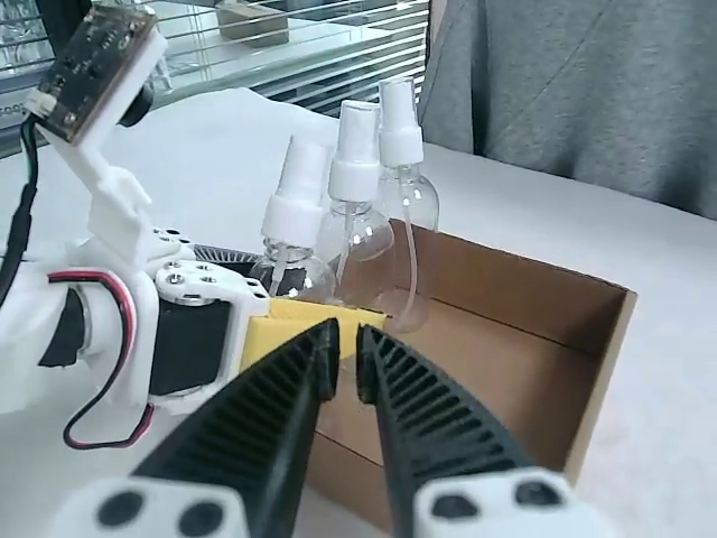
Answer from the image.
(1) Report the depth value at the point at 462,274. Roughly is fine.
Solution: 36 cm
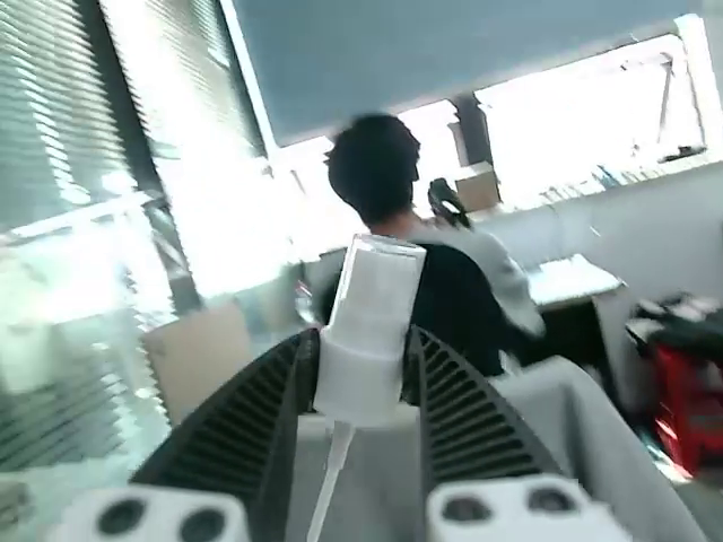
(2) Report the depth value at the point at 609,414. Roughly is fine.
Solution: 67 cm
